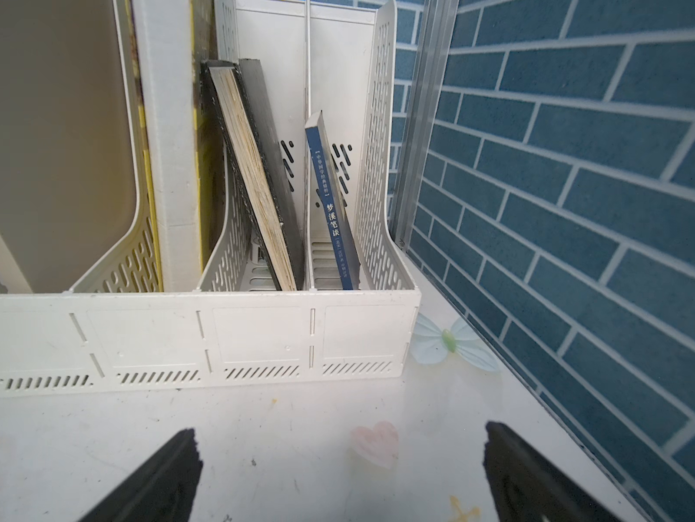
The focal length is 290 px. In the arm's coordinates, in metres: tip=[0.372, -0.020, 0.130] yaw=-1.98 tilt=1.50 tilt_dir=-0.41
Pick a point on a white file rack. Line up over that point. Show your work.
White file rack: pixel (183, 334)
Spot straight below the gripper: below the image
Error right in the image ≈ -0.108 m
Error up in the image ≈ 0.107 m
Image right, in the arm's axes = (cos(yaw), sin(yaw)) = (cos(-1.98), sin(-1.98)) = (-0.398, -0.917)
Image up, in the arm's axes = (-sin(yaw), cos(yaw)) = (0.917, -0.398)
Move = error right × image right + error up × image up = -0.108 × (-0.398, -0.917) + 0.107 × (0.917, -0.398) = (0.141, 0.056) m
Target = tip + move = (0.372, -0.020) + (0.141, 0.056) = (0.513, 0.036) m
Distance to move = √(0.141² + 0.056²) = 0.152 m
Lined up already (within 0.02 m)? 0.152 ≥ 0.02, so no
